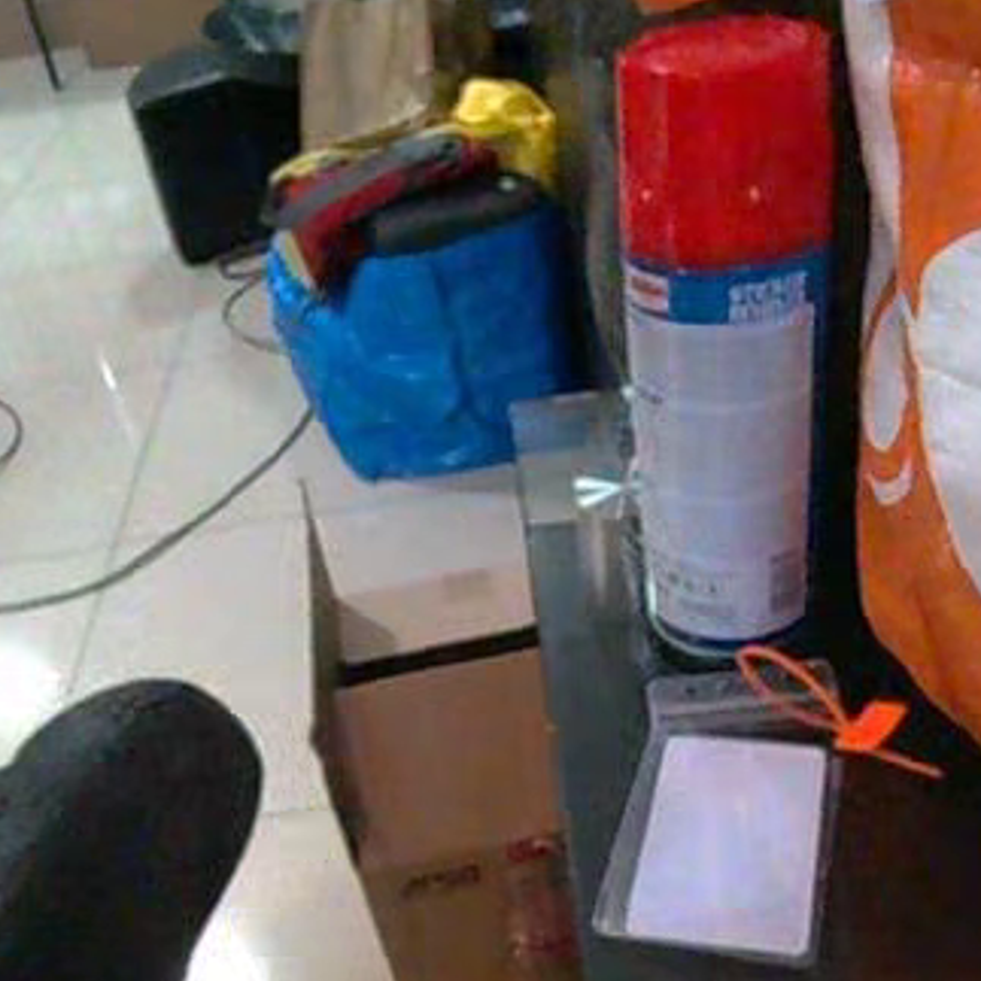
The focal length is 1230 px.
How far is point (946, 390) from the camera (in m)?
0.29
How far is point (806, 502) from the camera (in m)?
0.41
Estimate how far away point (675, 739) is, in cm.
40.9
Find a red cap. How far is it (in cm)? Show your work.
Location: (727, 95)
Endpoints: (723, 19), (729, 265)
Apparent size = √((729 - 723)² + (265 - 19)²) = 246 px
True size ≈ 6.4 cm
Depth = focal length × true size / apparent size = 1230 × 6.4 / 246 = 32.0 cm
